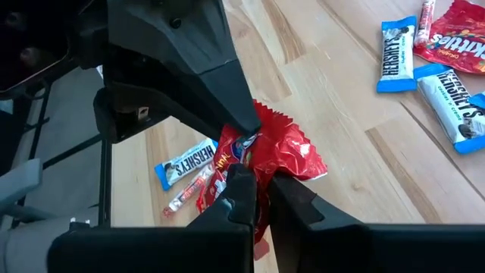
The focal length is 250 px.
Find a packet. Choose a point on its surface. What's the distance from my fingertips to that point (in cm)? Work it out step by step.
Where the fingertips would meet: at (264, 176), depth ≈ 10.9 cm
Packet: at (445, 93), depth ≈ 22.0 cm
Ahead = object depth − fingertip depth = 22.0 − 10.9 = 11.1 cm
Right of the fingertips ≈ 17.4 cm
Down from the fingertips ≈ -5.5 cm
Total distance = √(ahead² + right² + down²) = √(11.1² + 17.4² + (-5.5)²) = 21.4 cm
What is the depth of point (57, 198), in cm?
163.2
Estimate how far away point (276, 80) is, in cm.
31.3
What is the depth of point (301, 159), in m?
0.10
